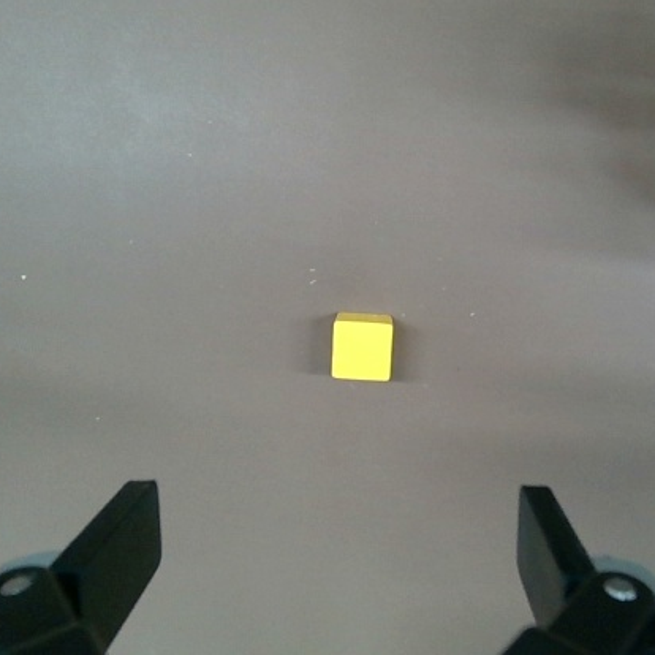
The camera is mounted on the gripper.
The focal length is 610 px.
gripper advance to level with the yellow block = 35.3 centimeters
